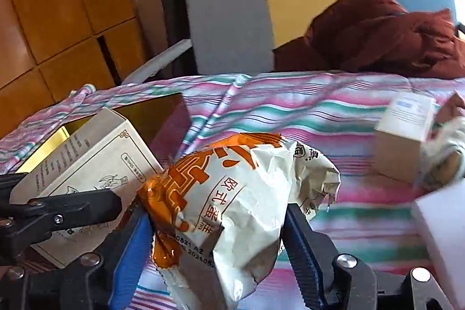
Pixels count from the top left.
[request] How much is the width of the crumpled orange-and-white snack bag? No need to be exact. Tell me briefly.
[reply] Roughly 59 mm.
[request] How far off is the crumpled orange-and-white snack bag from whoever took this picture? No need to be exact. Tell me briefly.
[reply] Roughly 97 mm from the viewpoint.
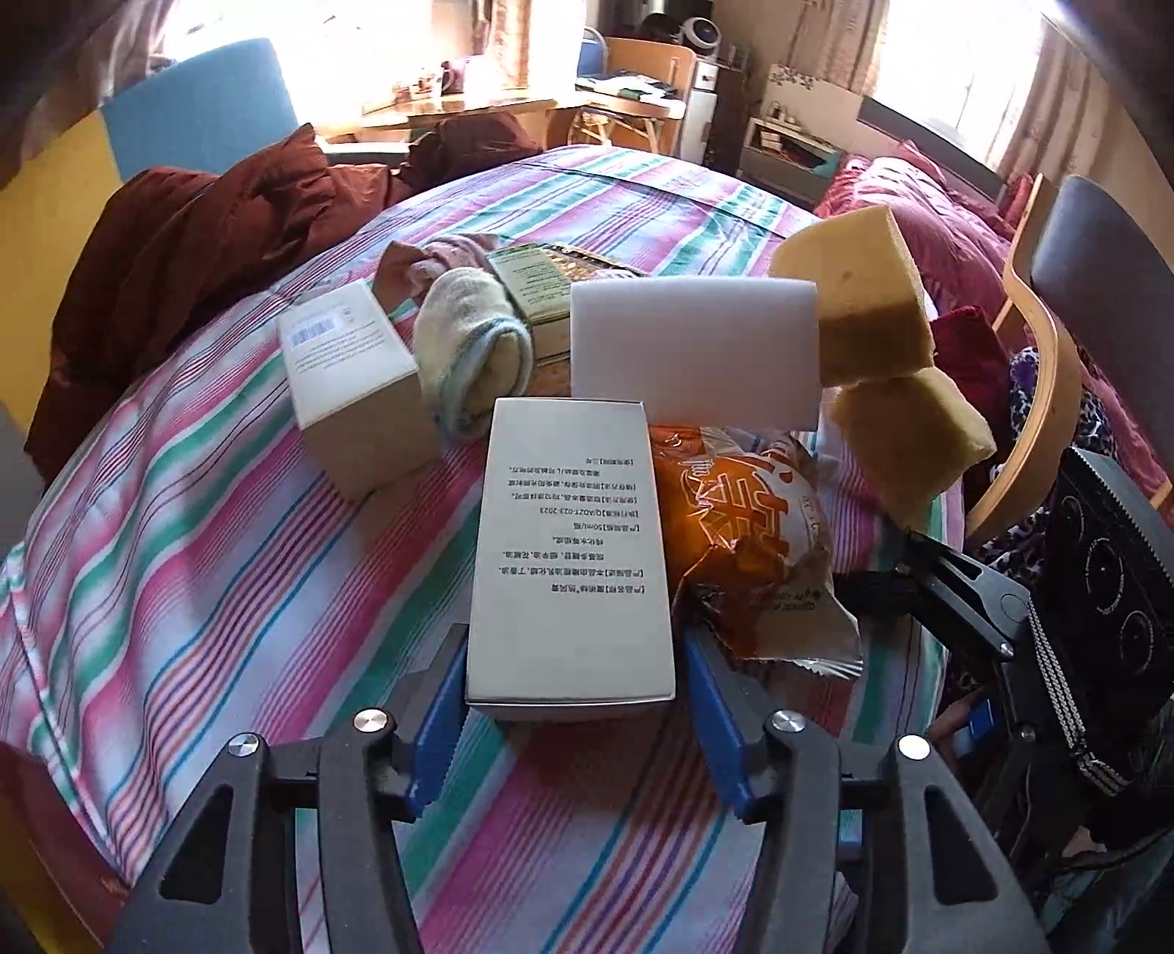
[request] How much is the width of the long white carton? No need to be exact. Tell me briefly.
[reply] Roughly 49 mm.
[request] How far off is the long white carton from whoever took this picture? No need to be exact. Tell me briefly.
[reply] Roughly 118 mm from the viewpoint.
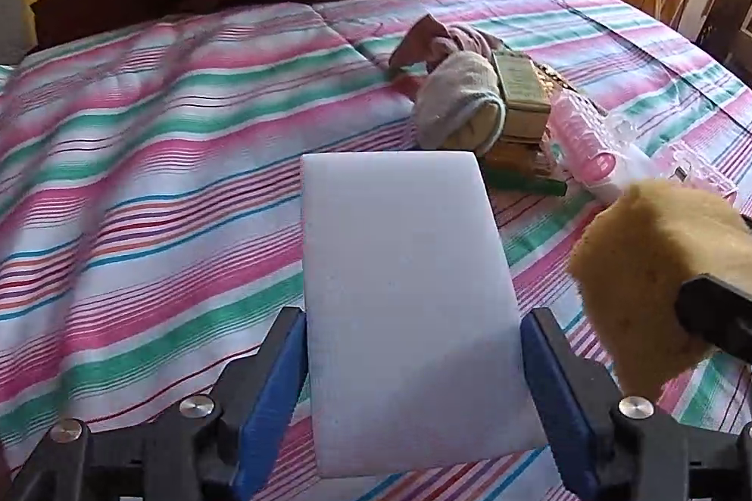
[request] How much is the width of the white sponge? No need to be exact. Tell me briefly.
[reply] Roughly 56 mm.
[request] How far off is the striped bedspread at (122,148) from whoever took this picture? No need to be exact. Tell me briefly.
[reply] Roughly 244 mm from the viewpoint.
